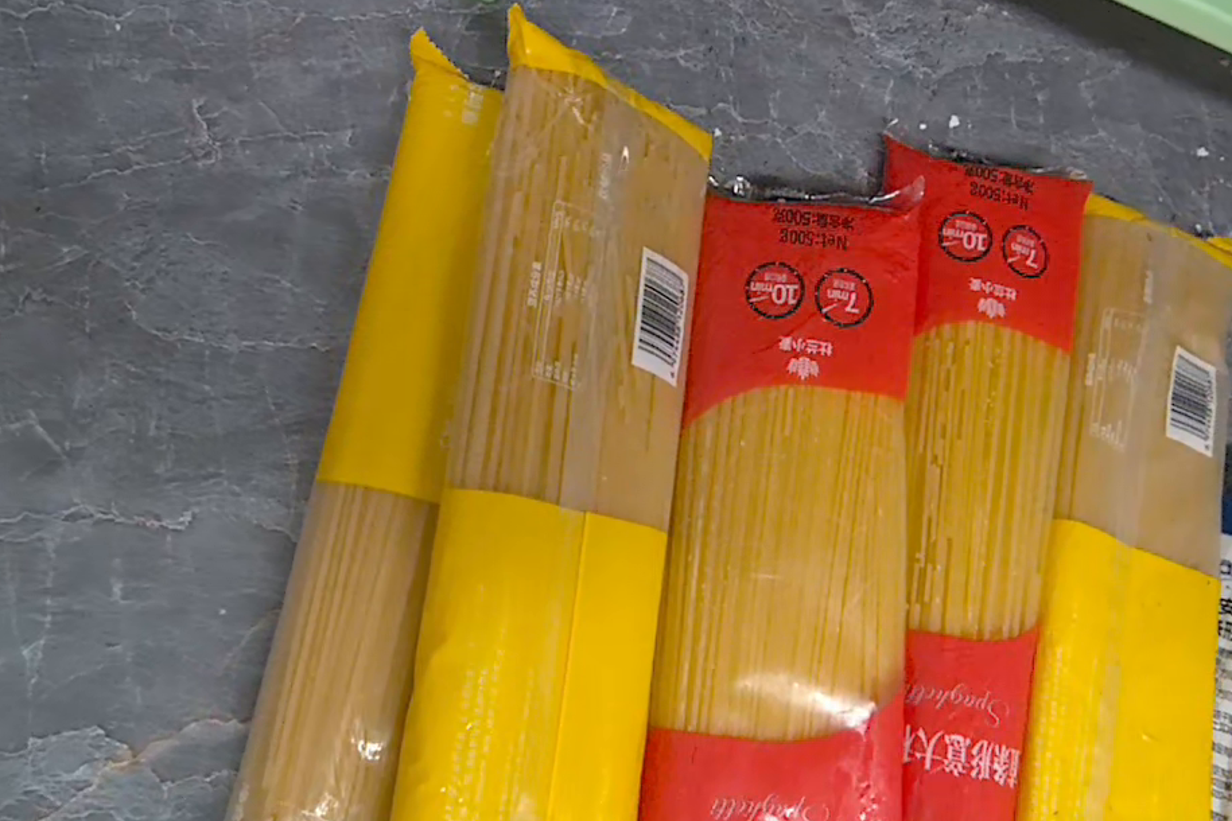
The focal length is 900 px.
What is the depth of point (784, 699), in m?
0.282
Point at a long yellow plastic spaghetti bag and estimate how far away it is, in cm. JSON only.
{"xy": [524, 727], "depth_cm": 24.9}
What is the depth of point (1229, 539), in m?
0.368
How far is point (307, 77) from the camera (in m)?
0.320
